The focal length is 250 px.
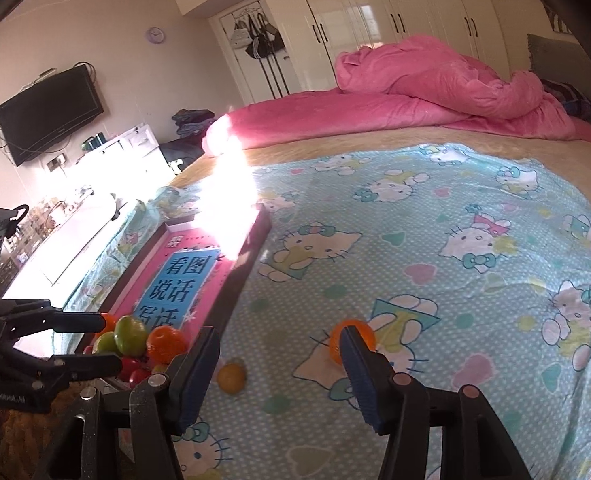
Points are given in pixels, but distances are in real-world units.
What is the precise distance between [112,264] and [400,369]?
553 mm

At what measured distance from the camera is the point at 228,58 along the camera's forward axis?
8.689ft

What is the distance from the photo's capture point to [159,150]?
1.49 metres

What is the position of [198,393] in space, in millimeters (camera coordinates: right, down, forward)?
(-36, 57, 76)

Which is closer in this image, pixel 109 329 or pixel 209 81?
pixel 109 329

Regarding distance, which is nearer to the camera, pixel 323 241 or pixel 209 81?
pixel 323 241

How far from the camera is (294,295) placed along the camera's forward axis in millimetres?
254

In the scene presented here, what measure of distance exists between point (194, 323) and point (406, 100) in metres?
0.76

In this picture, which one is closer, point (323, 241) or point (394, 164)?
point (323, 241)

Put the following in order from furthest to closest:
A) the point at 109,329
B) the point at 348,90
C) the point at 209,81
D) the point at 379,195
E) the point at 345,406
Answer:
the point at 209,81 → the point at 348,90 → the point at 379,195 → the point at 109,329 → the point at 345,406

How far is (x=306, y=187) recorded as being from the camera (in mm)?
444

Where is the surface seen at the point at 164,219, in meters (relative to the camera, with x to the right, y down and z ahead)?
(-0.285, -0.051, 0.490)

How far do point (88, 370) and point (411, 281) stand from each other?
0.911ft

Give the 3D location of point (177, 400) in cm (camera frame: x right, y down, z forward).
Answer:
(-3.8, 5.1, 6.1)

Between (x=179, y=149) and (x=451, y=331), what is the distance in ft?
6.17

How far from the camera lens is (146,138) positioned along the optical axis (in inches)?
53.05

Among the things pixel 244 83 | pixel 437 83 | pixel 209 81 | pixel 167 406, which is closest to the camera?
pixel 167 406

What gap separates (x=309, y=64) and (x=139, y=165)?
1.93 meters

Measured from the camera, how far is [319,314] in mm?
227

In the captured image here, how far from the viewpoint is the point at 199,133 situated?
192.8 centimetres

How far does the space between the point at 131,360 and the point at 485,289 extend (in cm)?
37.1

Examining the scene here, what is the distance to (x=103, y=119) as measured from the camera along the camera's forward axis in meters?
1.28

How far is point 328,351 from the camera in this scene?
19.6 centimetres
